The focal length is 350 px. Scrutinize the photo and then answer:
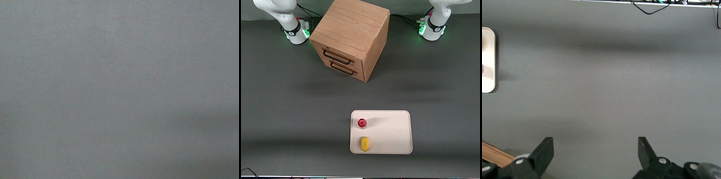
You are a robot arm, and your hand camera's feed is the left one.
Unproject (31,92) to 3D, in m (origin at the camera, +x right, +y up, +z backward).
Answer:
(-0.141, -0.007, -0.588)

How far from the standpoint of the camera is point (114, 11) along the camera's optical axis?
54.9 centimetres

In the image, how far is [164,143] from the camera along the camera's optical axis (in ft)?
1.882

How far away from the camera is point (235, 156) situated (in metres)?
0.560

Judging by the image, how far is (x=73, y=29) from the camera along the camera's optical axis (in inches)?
22.14

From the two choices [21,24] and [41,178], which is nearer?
[21,24]

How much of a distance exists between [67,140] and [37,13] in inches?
8.09

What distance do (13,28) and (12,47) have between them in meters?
0.029

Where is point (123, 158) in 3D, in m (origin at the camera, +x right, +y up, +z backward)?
(0.007, -0.119, -0.587)

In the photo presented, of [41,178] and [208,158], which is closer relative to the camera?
[208,158]

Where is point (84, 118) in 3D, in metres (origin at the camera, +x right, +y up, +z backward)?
(-0.057, -0.049, -0.585)

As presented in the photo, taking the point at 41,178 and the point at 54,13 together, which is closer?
the point at 54,13

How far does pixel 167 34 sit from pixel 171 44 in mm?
16

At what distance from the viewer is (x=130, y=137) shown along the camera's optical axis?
58.0 cm

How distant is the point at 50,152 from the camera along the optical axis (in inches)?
23.73

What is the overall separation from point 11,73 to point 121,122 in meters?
0.193

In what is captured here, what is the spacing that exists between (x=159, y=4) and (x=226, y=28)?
0.110 meters

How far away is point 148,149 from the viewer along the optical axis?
1.899 ft

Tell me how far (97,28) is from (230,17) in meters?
0.204

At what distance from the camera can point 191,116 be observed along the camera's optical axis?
1.837 feet

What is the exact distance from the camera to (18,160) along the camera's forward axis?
613mm
